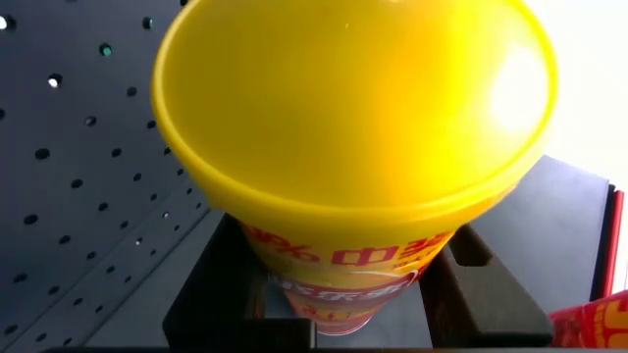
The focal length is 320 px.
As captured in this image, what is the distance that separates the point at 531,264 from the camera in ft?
0.822

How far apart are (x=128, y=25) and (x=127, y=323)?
0.205 metres

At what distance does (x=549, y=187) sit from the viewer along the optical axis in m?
0.290

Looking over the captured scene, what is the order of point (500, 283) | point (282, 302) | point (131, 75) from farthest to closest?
point (282, 302) → point (131, 75) → point (500, 283)

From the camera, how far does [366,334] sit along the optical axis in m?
0.228

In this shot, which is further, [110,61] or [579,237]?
[579,237]

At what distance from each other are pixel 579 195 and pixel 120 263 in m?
0.383

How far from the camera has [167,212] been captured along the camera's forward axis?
10.14 inches

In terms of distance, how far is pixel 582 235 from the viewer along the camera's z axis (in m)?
0.261

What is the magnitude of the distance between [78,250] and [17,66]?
0.379 ft

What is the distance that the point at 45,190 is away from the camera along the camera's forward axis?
174 millimetres

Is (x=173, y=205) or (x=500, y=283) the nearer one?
(x=500, y=283)

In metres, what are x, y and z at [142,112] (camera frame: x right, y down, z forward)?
(-0.110, -0.046, 0.203)

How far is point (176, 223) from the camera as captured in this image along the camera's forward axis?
10.63 inches

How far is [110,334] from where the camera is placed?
0.768 ft

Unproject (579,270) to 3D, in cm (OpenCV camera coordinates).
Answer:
(20.1, 6.5, 24.5)

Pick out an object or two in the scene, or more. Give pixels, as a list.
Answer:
- upright red chip can (353, 127)

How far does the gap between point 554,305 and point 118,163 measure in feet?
1.036
